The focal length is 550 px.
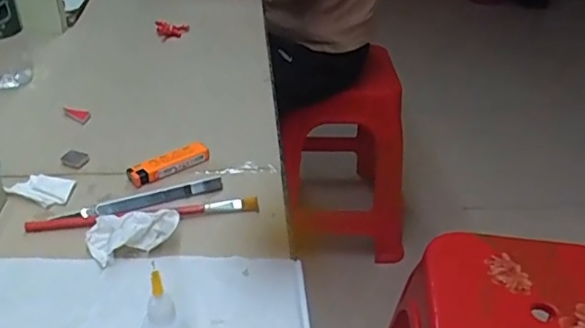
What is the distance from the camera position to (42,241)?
456 millimetres

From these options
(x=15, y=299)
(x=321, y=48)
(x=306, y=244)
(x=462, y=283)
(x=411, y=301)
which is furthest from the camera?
(x=306, y=244)

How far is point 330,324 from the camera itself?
1.49m

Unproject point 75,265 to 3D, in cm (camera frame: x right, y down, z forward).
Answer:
(-17.3, 8.1, 43.7)

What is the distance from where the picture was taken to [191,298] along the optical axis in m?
0.41

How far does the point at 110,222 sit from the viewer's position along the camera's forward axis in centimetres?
46.2

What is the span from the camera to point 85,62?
82.9cm

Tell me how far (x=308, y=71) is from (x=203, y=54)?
0.43m

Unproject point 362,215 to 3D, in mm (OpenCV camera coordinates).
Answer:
(189, 139, 1486)

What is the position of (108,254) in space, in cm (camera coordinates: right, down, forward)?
(-14.6, 7.2, 43.6)

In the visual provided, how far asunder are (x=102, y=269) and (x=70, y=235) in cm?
5.1

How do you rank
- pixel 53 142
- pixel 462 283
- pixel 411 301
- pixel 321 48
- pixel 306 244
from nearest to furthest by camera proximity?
pixel 53 142 < pixel 462 283 < pixel 411 301 < pixel 321 48 < pixel 306 244

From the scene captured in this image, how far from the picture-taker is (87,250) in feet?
1.46

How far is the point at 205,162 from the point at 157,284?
0.789 feet

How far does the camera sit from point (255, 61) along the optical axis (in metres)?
0.73

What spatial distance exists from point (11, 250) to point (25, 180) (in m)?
0.09

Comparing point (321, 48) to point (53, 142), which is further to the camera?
point (321, 48)

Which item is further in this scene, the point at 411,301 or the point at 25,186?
the point at 411,301

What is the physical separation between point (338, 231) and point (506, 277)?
0.74 m

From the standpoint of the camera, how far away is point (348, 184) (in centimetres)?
172.4

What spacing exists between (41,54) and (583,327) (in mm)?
829

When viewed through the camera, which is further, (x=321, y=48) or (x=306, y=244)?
(x=306, y=244)

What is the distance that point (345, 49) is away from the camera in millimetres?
1141
